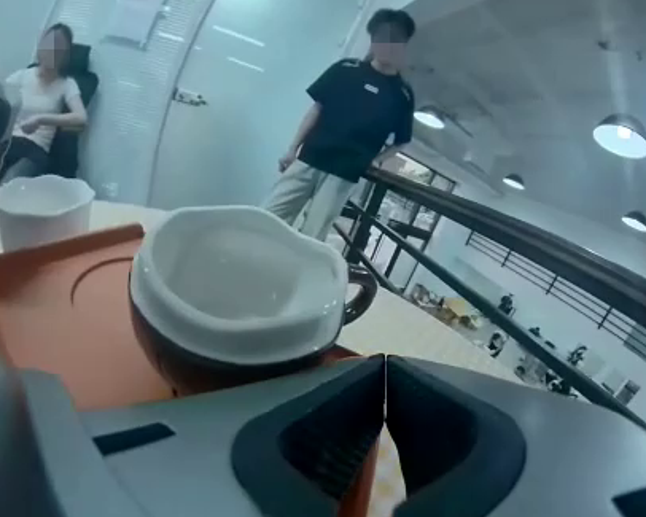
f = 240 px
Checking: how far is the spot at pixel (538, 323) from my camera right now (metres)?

3.702

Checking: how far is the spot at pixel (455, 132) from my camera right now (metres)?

3.639

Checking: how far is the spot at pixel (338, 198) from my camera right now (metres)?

1.218

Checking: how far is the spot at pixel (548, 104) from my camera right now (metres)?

2.095

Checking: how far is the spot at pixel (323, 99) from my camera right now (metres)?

1.115

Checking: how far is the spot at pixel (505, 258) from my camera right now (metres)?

4.817

